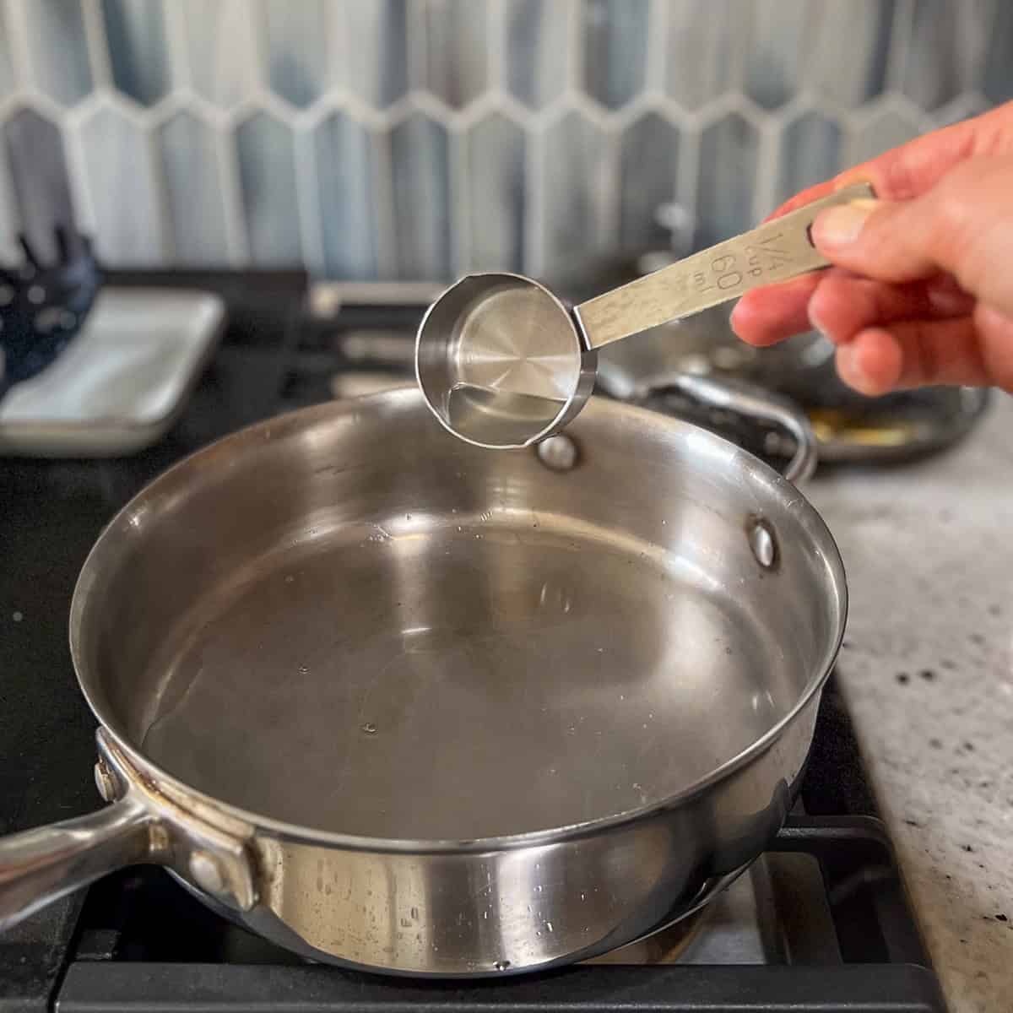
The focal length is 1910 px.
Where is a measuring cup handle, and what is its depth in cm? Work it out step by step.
Pixel: (712, 274)
Edges: (581, 331), (872, 196)
Apparent size = √((872 − 581)² + (331 − 196)²) = 321 px
Real size ≈ 10.8 cm
Depth = focal length × real size ÷ apparent size = 1910 × 10.8 ÷ 321 = 64.3 cm
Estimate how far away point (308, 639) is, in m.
0.720
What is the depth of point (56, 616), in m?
0.739
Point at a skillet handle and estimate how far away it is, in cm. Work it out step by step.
Pixel: (746, 409)
Edges: (653, 379), (815, 446)
Apparent size = √((815 − 653)² + (446 − 379)²) = 175 px
Real size ≈ 7.1 cm
Depth = focal length × real size ÷ apparent size = 1910 × 7.1 ÷ 175 = 77.5 cm
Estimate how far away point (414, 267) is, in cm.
100.1
